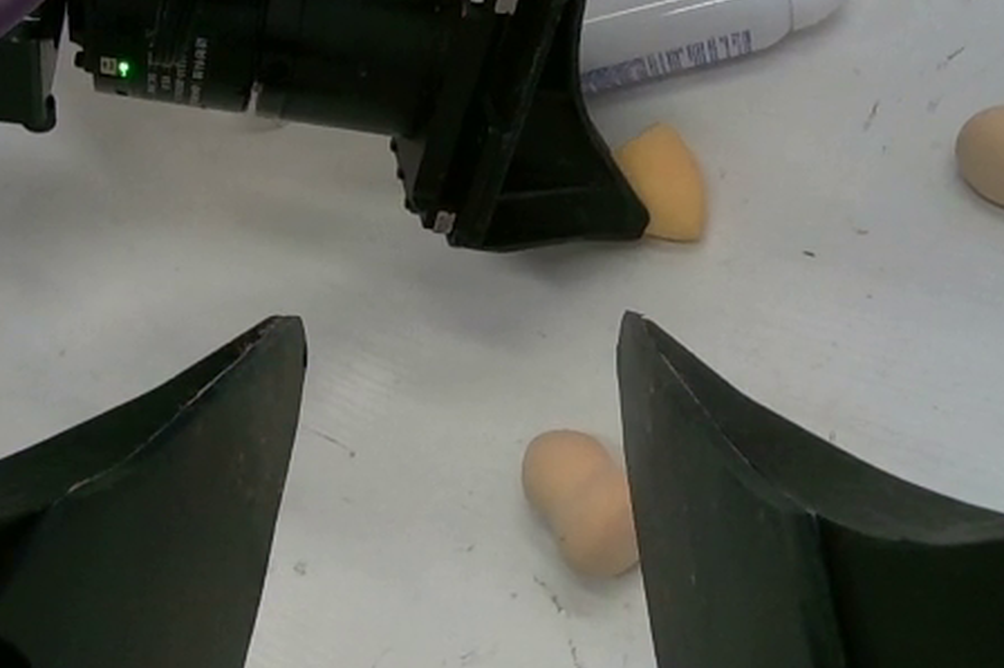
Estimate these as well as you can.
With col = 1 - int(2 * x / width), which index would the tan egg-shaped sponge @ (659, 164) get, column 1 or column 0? column 0
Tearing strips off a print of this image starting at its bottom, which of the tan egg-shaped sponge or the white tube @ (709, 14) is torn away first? the tan egg-shaped sponge
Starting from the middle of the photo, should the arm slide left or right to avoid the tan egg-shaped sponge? left
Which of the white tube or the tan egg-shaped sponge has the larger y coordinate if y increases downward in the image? the tan egg-shaped sponge
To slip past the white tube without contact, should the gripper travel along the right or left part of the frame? left
